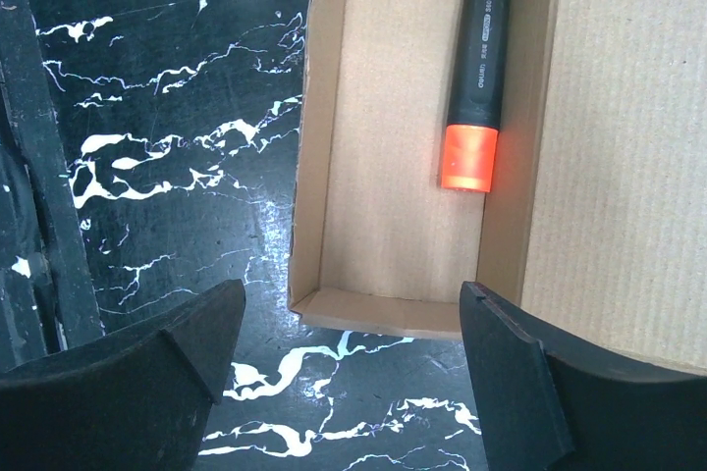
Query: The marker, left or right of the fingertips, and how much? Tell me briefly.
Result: About 0.063 meters to the right.
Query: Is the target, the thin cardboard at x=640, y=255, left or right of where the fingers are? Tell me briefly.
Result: Right, no doubt.
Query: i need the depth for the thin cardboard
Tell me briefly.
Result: I'd say 0.167 meters.
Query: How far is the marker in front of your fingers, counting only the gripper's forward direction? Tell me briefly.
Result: Close to 0.112 meters.
